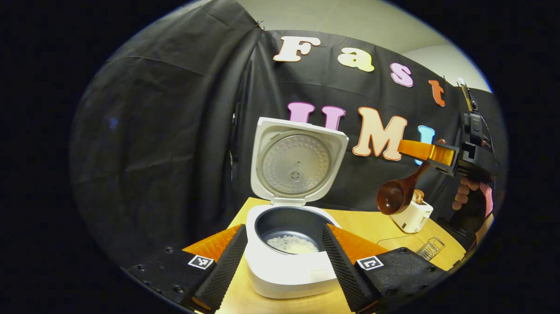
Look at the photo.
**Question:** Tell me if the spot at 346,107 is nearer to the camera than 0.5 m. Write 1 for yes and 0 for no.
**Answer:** 0

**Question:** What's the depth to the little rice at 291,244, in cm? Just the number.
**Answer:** 33.8

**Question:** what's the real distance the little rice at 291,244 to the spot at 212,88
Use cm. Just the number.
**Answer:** 71.5

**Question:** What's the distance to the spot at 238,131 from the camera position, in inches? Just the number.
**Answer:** 29.6

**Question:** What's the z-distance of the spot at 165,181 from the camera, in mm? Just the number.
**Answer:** 374

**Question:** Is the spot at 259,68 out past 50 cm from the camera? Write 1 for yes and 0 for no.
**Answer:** 1

